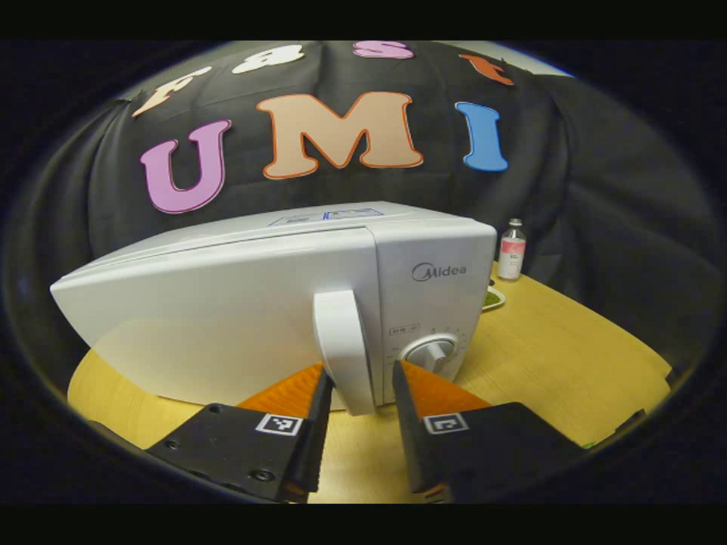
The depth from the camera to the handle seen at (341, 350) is 0.112 metres.
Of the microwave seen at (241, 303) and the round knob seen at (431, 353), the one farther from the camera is the round knob.
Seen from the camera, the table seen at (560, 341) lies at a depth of 0.269 metres.
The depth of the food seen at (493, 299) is 0.398 metres.
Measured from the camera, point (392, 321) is 0.142 metres away.
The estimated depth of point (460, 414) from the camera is 0.071 metres.
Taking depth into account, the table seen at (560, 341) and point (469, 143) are 0.537 metres apart.
